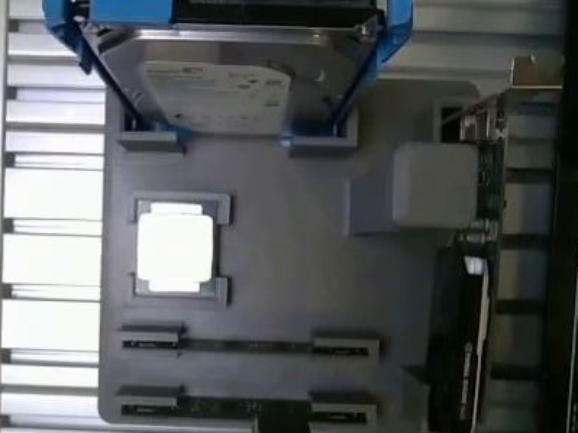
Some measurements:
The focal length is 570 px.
If I drew a straight line from the gray tray seen at (283, 270) to the ram seen at (194, 409), how long would it be? No need to be exact. Use a full sentence. Taking depth into account, the gray tray seen at (283, 270) and the ram seen at (194, 409) are 0.09 metres apart.
If I drew a straight line from the spot at (359, 36) to the hard drive seen at (223, 74), how long would it be? No need to be exact. Use a full sentence. Taking depth into account, the spot at (359, 36) and the hard drive seen at (223, 74) are 0.06 metres apart.
If I drew a straight line from the green expansion card seen at (461, 343) to the CPU seen at (174, 249), how long would it be? No need to be exact. Use a full sentence. Taking depth into account, the green expansion card seen at (461, 343) and the CPU seen at (174, 249) are 0.16 metres apart.
If I drew a straight line from the spot at (491, 380) to the spot at (258, 351), how long would it be? No need to be exact. Use a full sentence. Taking depth into account, the spot at (491, 380) and the spot at (258, 351) are 0.14 metres apart.
If I drew a straight line from the spot at (472, 44) to the spot at (348, 5), how long would it be? No need to be exact. Use a full sentence. Taking depth into account, the spot at (472, 44) and the spot at (348, 5) are 0.19 metres apart.
If I drew a straight line from the spot at (177, 333) to the spot at (461, 104), how long would it be? No need to be exact. Use a full sentence. Taking depth into account, the spot at (177, 333) and the spot at (461, 104) are 0.19 metres apart.
What's the distance from my viewpoint to the CPU seen at (174, 249)? No need to be exact. Tell me briefly. The CPU seen at (174, 249) sits 0.31 metres from the camera.
If you measured from the camera, how much farther would the gray tray seen at (283, 270) be than the hard drive seen at (223, 74)? No need to be exact. Use a full sentence. The gray tray seen at (283, 270) sits deeper in the scene than the hard drive seen at (223, 74), by 0.11 metres.
